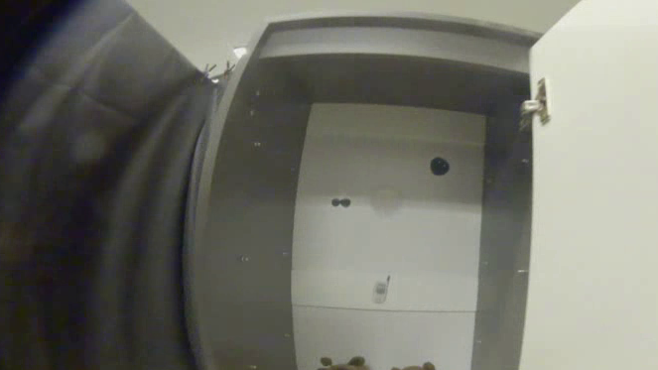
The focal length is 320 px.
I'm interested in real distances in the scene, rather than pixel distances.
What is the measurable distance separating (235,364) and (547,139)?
0.448 m

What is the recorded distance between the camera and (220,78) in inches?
40.73

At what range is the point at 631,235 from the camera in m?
0.138

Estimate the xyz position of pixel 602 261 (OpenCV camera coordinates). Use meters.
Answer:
(0.191, 0.055, 0.164)

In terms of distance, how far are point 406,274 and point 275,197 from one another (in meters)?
0.275

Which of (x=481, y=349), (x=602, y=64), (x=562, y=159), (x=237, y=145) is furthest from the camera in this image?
(x=481, y=349)

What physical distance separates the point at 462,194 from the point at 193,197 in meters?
0.745

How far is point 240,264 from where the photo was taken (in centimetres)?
37.7

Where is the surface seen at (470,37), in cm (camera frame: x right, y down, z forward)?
(15.2, -22.9, 35.5)

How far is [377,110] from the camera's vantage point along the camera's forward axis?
0.636 metres

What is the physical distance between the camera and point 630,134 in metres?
0.151

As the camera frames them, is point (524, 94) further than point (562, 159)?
Yes

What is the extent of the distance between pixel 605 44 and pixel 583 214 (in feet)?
0.593

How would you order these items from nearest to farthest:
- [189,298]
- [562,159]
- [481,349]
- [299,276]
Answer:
[562,159]
[481,349]
[299,276]
[189,298]

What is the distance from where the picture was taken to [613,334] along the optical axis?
129 mm

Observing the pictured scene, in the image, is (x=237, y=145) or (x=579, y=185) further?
(x=237, y=145)

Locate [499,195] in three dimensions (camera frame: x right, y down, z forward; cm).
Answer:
(25.8, 1.2, 45.0)

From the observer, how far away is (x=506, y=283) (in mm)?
369

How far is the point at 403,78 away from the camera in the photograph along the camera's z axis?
456mm

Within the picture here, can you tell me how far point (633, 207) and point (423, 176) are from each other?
1.480 feet

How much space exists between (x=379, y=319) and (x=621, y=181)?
487 mm

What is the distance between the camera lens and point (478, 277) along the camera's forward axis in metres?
0.509
